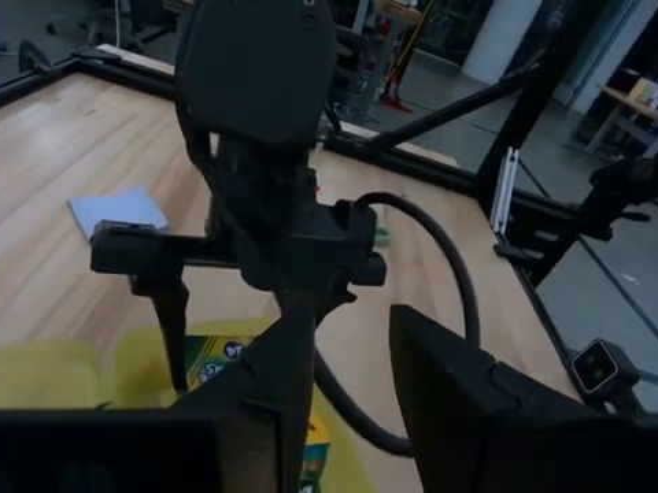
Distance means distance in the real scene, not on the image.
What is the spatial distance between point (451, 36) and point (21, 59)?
5332 mm

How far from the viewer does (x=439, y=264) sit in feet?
1.91

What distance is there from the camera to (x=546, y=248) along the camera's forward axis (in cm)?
85.1

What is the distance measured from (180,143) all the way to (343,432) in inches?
18.33

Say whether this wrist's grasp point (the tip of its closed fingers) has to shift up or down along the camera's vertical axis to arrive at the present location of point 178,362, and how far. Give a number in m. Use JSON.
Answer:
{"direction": "down", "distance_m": 0.050}

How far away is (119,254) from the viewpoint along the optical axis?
0.721 feet

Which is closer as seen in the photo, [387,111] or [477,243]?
[477,243]

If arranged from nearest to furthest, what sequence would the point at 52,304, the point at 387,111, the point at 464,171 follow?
the point at 52,304, the point at 464,171, the point at 387,111

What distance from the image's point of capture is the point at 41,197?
429 mm

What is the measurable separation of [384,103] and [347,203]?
3.89m

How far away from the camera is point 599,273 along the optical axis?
3.05 m

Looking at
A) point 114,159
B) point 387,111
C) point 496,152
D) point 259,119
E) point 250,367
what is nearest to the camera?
point 250,367

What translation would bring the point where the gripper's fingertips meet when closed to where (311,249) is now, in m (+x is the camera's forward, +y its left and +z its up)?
(0.106, 0.015, 0.019)

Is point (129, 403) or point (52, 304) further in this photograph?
point (52, 304)

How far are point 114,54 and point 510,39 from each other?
5.12 m

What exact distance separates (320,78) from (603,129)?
5.43 m

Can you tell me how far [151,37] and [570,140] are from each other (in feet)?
14.15

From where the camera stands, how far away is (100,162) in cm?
51.6

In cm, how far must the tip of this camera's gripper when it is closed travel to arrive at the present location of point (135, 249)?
15.6

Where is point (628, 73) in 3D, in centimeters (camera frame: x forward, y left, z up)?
(483.9, -321.6, 186.3)

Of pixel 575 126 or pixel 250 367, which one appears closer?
pixel 250 367

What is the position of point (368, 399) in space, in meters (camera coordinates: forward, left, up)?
(0.363, -0.032, -0.125)

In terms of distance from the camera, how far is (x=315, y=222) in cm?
22.0

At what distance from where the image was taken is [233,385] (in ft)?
0.21

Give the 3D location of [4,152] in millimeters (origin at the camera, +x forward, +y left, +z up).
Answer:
(468, 352, 102)

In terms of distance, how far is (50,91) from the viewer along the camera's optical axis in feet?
2.03

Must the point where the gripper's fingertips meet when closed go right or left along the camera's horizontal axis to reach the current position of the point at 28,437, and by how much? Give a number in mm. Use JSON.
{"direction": "left", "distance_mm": 30}
